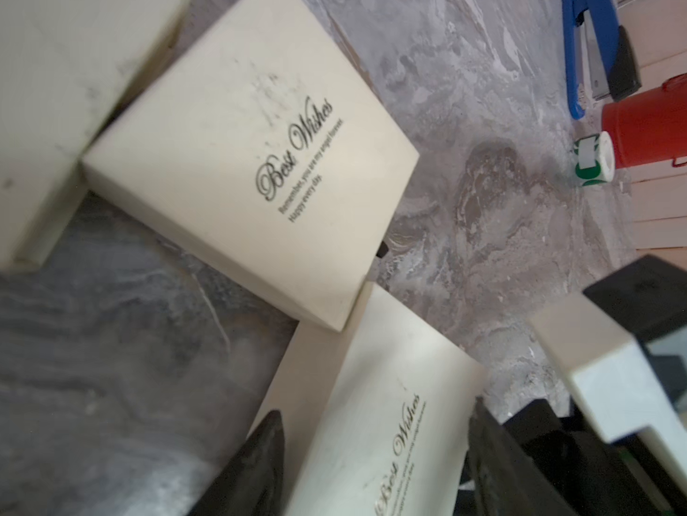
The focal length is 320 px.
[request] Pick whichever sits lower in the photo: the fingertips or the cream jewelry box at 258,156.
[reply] the fingertips
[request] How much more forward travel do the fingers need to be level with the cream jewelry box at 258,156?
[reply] around 3.3cm
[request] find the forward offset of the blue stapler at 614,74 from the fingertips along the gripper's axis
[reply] around 29.9cm
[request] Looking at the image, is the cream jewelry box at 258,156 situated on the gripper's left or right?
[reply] left
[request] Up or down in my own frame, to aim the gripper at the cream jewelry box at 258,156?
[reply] up
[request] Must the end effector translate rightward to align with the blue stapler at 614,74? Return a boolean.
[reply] true
